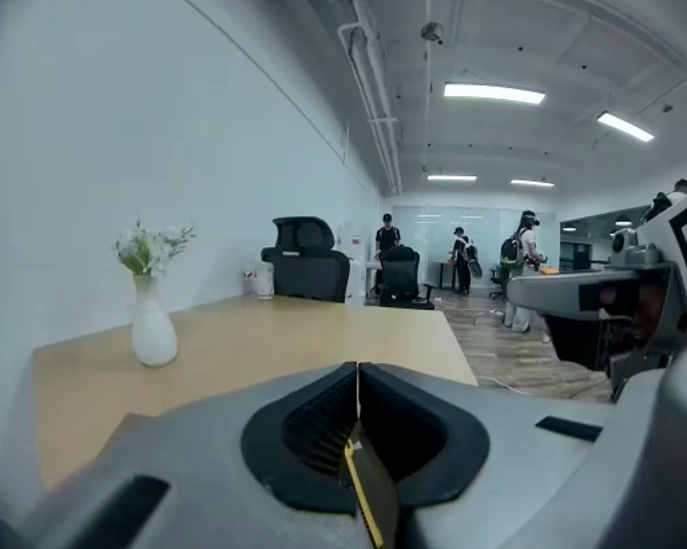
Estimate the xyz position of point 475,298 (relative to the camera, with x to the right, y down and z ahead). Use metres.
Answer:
(2.793, 0.541, 3.789)

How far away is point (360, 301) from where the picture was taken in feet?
7.794

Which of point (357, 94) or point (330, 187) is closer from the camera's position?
point (330, 187)

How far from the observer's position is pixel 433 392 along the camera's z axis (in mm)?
68

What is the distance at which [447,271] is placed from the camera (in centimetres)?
458.5

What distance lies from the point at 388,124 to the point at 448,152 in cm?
266.0

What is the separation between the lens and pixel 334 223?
221.5 centimetres

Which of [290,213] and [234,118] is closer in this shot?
[234,118]

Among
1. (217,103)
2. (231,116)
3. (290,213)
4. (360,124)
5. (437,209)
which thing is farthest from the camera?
(437,209)

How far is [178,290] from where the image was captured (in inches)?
26.77

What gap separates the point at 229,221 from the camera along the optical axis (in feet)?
2.949

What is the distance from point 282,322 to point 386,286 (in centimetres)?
174.9

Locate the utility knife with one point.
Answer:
[376, 493]

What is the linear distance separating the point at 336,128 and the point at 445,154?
3.365 metres

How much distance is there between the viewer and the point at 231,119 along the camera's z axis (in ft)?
2.573

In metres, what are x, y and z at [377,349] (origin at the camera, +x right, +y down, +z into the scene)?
(0.086, 0.194, 0.499)

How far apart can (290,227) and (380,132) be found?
2.537m

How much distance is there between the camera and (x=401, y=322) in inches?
27.40
